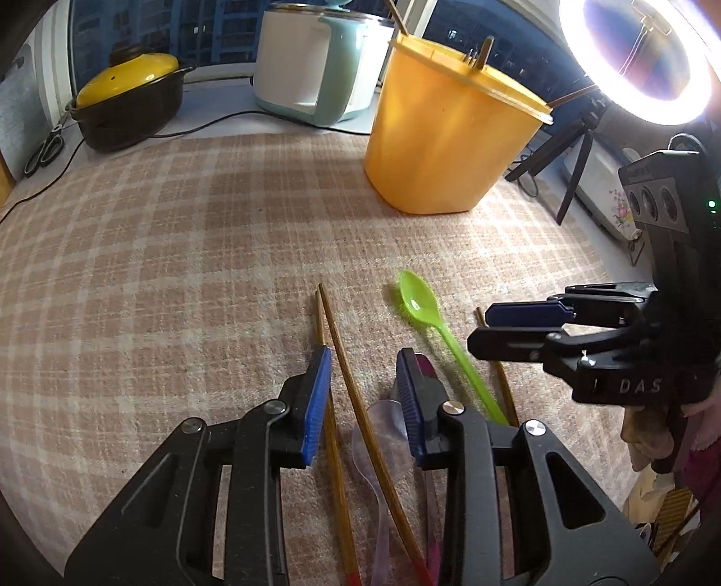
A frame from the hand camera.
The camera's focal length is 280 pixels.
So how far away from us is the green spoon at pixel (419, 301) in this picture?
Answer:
Around 18.9 cm
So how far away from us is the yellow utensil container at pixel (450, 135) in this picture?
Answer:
Around 16.7 cm
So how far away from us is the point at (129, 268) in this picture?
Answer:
Around 14.6 cm
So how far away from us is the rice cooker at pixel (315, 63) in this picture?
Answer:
Around 22.5 cm
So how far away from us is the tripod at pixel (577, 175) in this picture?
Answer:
Around 29.3 cm
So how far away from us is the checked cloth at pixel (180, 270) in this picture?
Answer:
Around 15.8 cm
